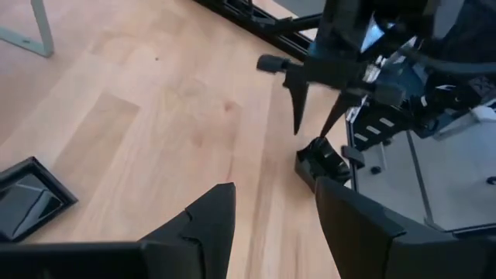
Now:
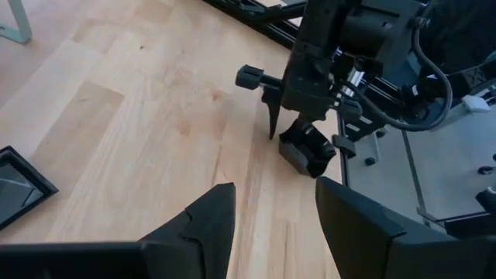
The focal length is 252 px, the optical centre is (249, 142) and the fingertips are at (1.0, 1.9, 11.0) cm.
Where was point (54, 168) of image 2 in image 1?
[73, 178]
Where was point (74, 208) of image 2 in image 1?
[92, 217]
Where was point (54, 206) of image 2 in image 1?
[73, 216]
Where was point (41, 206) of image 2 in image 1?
[61, 216]
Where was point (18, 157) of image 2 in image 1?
[40, 167]
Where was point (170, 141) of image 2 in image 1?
[184, 152]
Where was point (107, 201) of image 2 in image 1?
[123, 211]
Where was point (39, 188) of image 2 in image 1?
[59, 198]
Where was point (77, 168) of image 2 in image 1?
[95, 178]
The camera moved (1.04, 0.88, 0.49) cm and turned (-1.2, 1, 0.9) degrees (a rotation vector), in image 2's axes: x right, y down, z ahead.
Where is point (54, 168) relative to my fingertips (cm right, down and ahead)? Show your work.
In image 1: (73, 178)
Lens distortion: small, but the parallax is too slight for a reliable depth
Depth by eye ≈ 24.9 cm
Right of the camera ≈ -19.6 cm
Down from the camera ≈ 2.7 cm
Offset = (right, down, depth) - fingertips = (-19.6, 2.7, 24.9) - (1.0, 1.9, 11.0) = (-20.6, 0.8, 13.9) cm
If I closed now, would that point be between the fingertips? no
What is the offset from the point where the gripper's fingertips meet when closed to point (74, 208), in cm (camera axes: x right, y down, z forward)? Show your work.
In image 1: (92, 217)
Lens distortion: small
With the camera's turn undone = (92, 217) rotated by (1.2, -1, -0.9) degrees = (88, 215)
Parallax in x = 88 - 74 = 14 px
Pixels from centre = 88 - 249 = -161 px
Depth = (focal length * move right - pixels from centre * move ahead) / parallax = (252 * 1.04 - (-161) * 0.49) / 14 = (262.08 - (-78.89)) / 14 = 340.97 / 14 = 24.4 cm
Right of the camera ≈ -17.2 cm
Down from the camera ≈ 6.5 cm
Offset = (right, down, depth) - fingertips = (-17.2, 6.5, 24.4) - (1.0, 1.9, 11.0) = (-18.2, 4.6, 13.4) cm
If I closed now, would that point be between the fingertips? no
